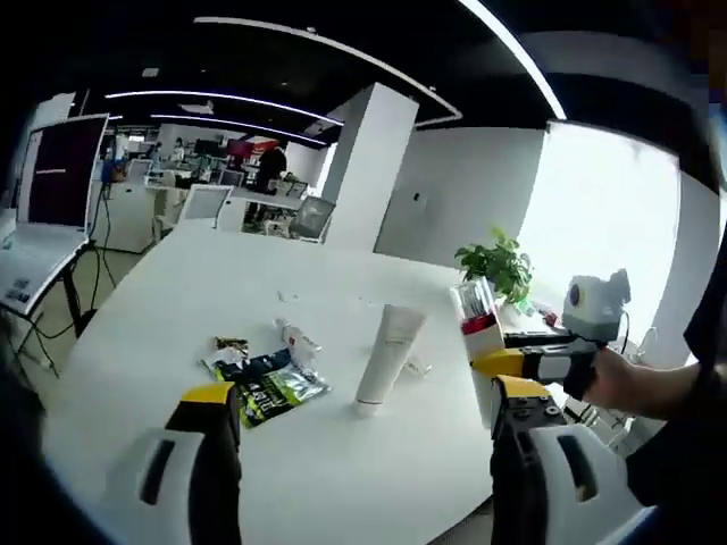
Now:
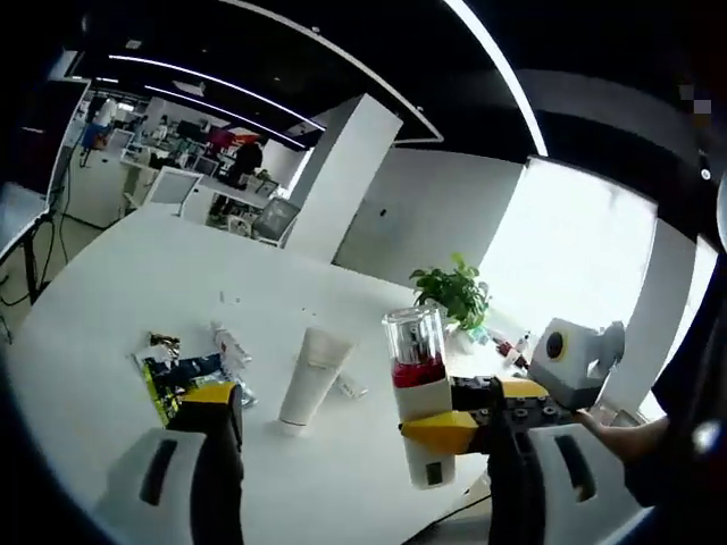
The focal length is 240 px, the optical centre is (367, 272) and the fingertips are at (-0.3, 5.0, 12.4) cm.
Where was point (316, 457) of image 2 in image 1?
[393, 432]
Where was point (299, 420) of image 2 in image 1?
[375, 399]
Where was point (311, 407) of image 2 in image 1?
[388, 383]
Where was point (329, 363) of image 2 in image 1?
[406, 337]
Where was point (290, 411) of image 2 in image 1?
[367, 390]
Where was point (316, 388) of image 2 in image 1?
[393, 364]
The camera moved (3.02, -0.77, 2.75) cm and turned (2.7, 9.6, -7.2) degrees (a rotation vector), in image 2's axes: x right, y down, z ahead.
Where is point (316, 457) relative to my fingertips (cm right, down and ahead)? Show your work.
Same point in image 1: (393, 432)
Lens distortion: too large to triangulate
Depth by eye ≈ 25.6 cm
Right of the camera ≈ -7.2 cm
Down from the camera ≈ 25.8 cm
From the fingertips = (right, down, depth) - fingertips = (-7.2, 25.8, 25.6) - (-0.3, 5.0, 12.4) = (-6.9, 20.8, 13.2) cm
Would the fingertips close on that exact spot? no
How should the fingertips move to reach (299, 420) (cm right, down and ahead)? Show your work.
Same point in image 1: (375, 399)
Lens distortion: too large to triangulate
Depth by eye ≈ 26.5 cm
Right of the camera ≈ -9.1 cm
Down from the camera ≈ 19.7 cm
From the fingertips = (right, down, depth) - fingertips = (-9.1, 19.7, 26.5) - (-0.3, 5.0, 12.4) = (-8.8, 14.7, 14.1) cm
Would the fingertips close on that exact spot? no
